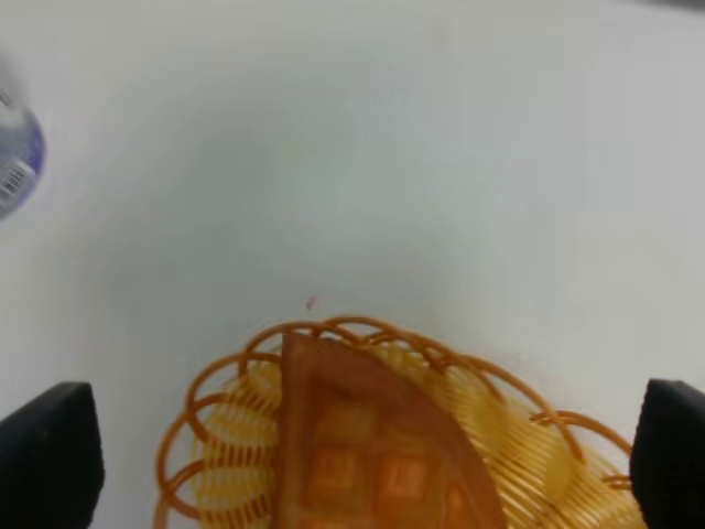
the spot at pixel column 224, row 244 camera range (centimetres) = 30.4
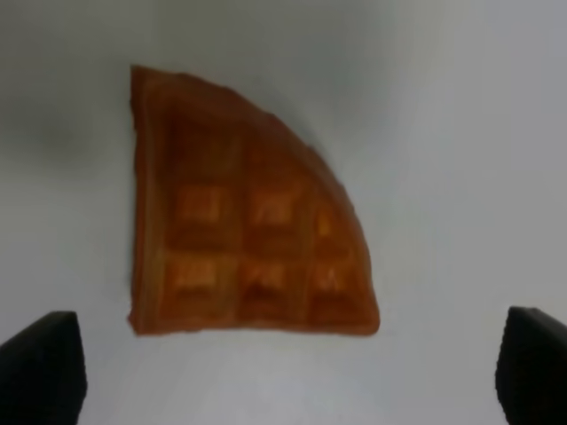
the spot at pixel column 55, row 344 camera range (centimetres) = 9.9
